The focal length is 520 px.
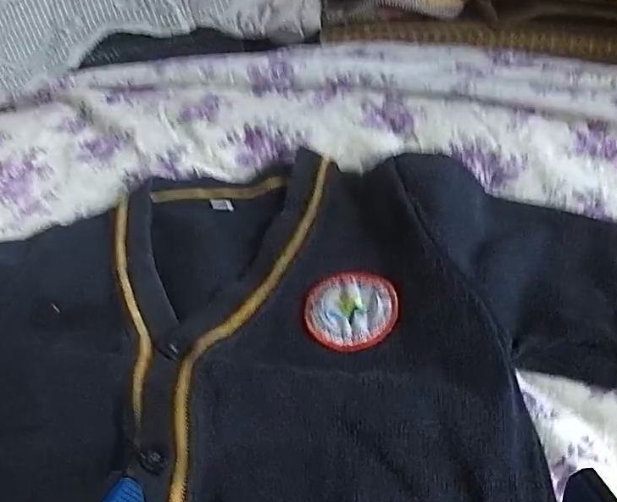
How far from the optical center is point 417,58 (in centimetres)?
43.0

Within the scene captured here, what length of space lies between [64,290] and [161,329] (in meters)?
0.090

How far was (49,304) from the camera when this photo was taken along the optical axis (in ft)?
1.029

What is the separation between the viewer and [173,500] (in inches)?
8.02

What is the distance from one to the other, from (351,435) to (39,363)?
0.607ft

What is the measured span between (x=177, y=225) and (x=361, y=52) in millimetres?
247

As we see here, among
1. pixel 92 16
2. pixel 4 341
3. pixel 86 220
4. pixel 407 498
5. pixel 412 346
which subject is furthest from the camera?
pixel 92 16

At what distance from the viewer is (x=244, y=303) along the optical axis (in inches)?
11.55

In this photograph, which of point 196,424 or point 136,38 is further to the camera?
point 136,38

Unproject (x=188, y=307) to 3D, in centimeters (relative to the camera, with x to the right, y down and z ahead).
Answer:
(-7.1, 3.2, 30.3)

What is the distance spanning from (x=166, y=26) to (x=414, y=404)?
0.531 m

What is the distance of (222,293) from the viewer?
30.4 cm

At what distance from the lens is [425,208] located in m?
0.308

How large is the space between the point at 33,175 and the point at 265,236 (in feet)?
0.816

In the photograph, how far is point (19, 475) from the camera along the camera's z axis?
0.732 feet

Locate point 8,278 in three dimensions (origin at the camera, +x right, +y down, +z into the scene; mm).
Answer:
(-212, 12, 326)

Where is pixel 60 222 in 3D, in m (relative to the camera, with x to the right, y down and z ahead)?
(-0.200, -0.028, 0.390)

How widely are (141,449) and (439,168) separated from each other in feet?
0.788

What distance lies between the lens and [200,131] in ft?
1.357

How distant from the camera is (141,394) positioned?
240mm

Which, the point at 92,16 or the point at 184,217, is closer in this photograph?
the point at 184,217

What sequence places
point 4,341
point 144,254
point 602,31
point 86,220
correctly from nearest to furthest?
point 4,341
point 144,254
point 86,220
point 602,31

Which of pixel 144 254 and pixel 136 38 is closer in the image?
pixel 144 254
